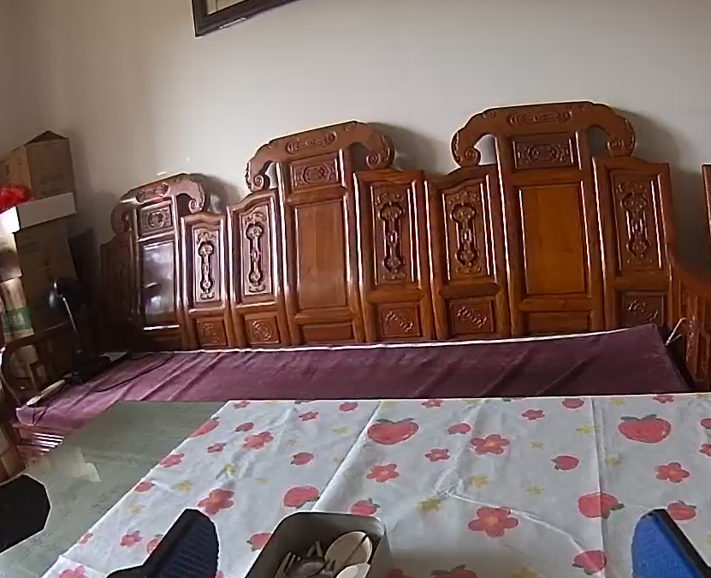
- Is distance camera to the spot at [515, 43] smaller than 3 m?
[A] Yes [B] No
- [A] Yes
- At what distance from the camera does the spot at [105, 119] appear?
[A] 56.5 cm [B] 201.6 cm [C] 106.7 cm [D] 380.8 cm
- [B] 201.6 cm
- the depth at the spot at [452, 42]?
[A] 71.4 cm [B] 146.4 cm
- [B] 146.4 cm
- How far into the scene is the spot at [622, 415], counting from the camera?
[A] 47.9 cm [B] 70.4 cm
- [B] 70.4 cm
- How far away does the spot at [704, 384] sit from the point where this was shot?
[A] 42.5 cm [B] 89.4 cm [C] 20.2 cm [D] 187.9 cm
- [B] 89.4 cm
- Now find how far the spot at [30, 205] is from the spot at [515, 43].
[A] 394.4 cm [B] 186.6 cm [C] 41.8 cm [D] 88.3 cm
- [B] 186.6 cm
